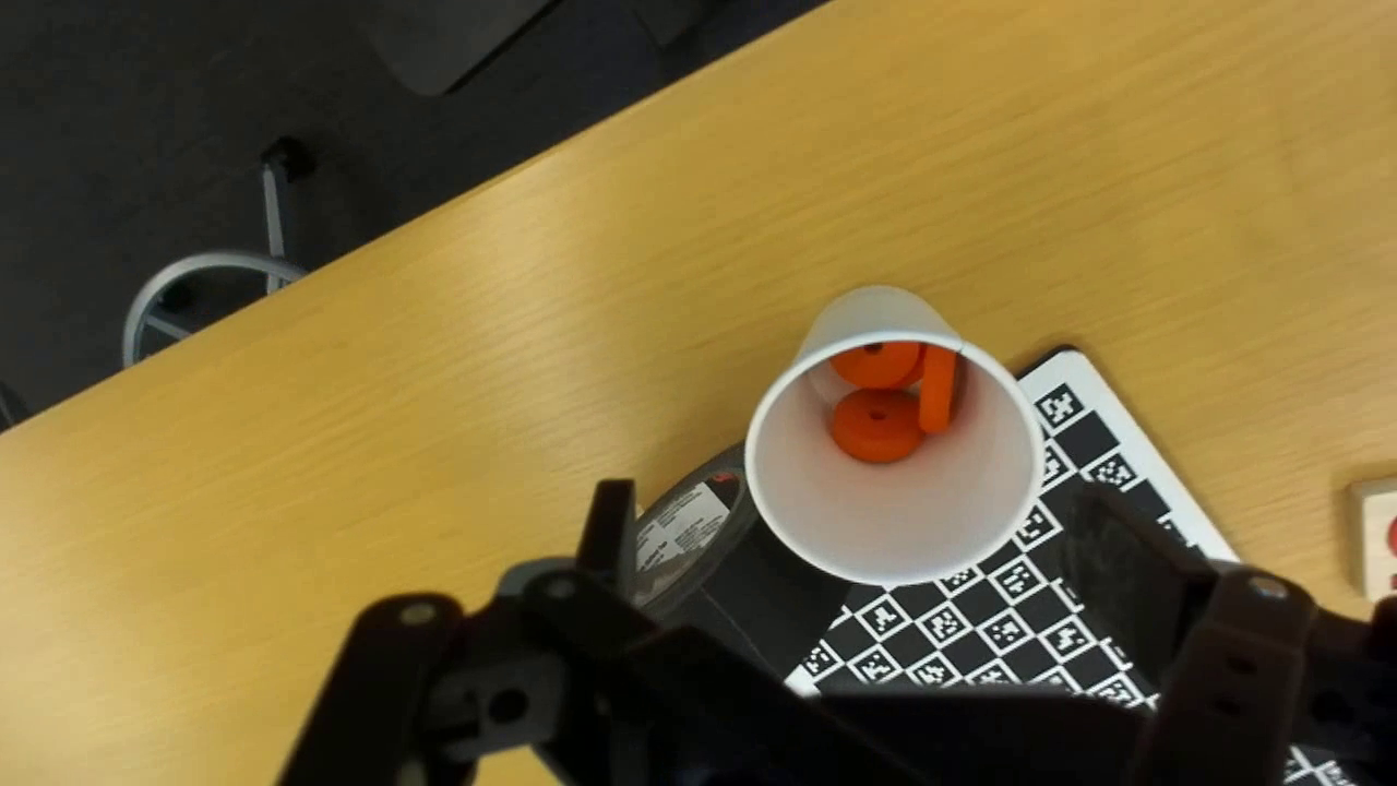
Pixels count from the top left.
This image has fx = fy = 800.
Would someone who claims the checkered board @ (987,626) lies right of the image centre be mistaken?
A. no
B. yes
A.
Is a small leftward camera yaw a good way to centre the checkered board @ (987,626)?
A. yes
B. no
B.
